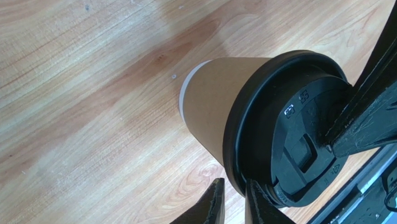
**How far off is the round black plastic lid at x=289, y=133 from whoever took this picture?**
~14.0 centimeters

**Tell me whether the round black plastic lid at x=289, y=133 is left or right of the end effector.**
right

